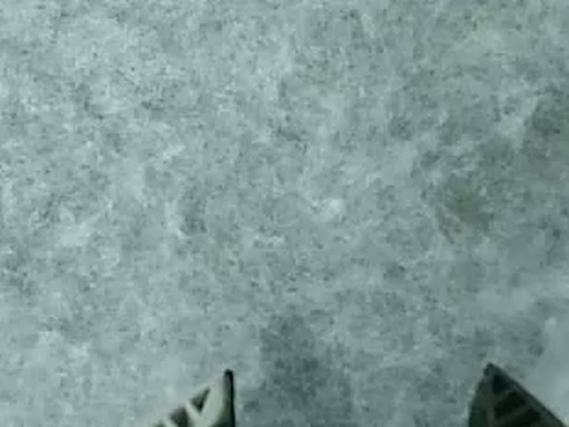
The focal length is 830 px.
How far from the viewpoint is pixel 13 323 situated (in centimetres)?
16.4

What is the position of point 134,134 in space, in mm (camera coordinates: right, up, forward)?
(-31, 16, 178)

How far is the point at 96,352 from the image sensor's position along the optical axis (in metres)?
0.16

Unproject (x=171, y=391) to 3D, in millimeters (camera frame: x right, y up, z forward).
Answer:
(-22, -34, 156)

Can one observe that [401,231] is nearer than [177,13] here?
Yes

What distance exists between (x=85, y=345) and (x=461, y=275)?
75mm

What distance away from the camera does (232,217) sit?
0.17 metres

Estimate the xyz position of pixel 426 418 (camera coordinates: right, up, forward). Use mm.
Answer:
(27, -38, 150)

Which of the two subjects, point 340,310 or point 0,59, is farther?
point 0,59

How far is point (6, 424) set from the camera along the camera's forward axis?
15.6 cm

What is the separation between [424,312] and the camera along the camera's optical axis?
158 mm

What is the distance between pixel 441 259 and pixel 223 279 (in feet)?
0.14

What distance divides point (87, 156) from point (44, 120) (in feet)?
0.04

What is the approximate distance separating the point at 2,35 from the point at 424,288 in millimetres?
107

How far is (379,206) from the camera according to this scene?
0.550 feet

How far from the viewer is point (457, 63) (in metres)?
0.18

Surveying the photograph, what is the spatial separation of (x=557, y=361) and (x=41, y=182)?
11.0cm

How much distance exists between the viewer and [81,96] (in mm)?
182

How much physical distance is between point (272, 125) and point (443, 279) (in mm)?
48

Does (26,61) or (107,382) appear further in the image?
(26,61)

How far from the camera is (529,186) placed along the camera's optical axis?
16.7cm
